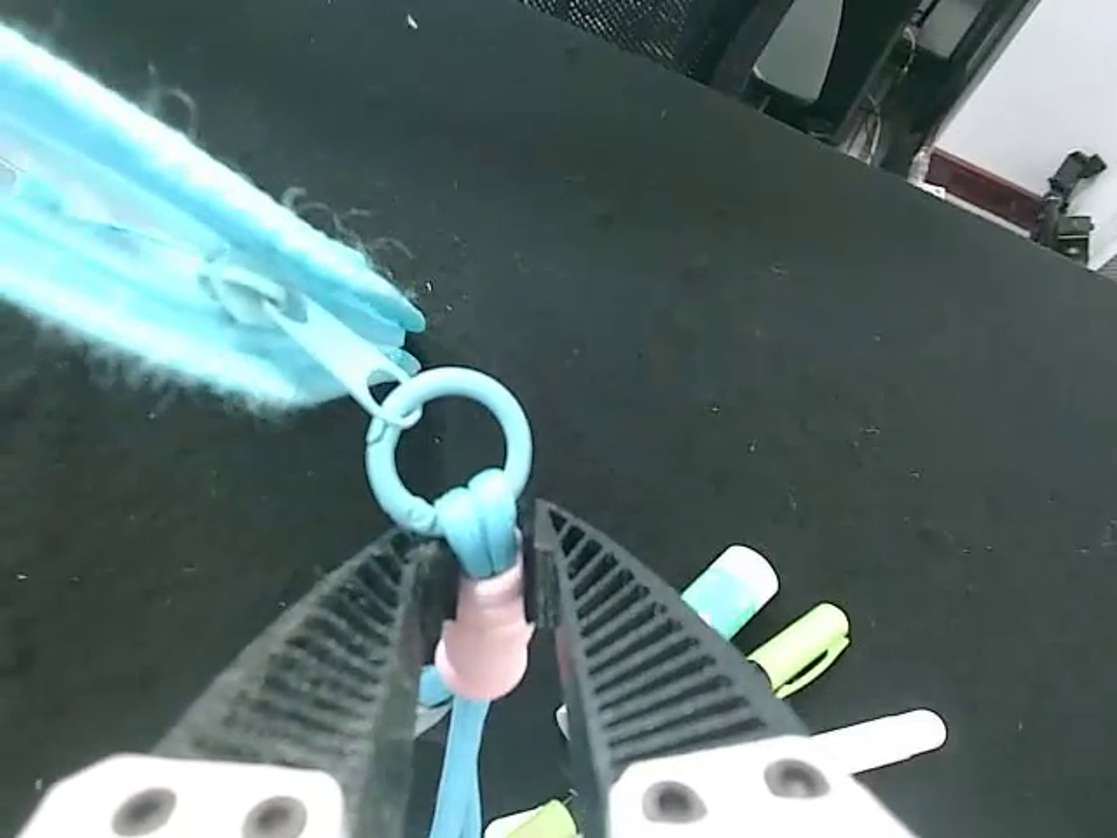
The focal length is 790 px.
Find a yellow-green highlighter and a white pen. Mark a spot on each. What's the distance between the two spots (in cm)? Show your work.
Yellow-green highlighter: pixel (800, 646), depth ≈ 24.0 cm
White pen: pixel (875, 741), depth ≈ 23.2 cm
Difference in the image plane ≈ 3.2 cm
Depth difference = 24.0 - 23.2 = 0.8 cm
Distance = √(difference in the image plane² + depth difference²) = √(3.2² + 0.8²) = 3.3 cm
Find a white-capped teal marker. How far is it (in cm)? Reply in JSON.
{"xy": [728, 585], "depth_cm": 23.7}
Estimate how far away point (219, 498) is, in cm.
24.1
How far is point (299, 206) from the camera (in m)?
0.30
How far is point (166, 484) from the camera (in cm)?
24.0
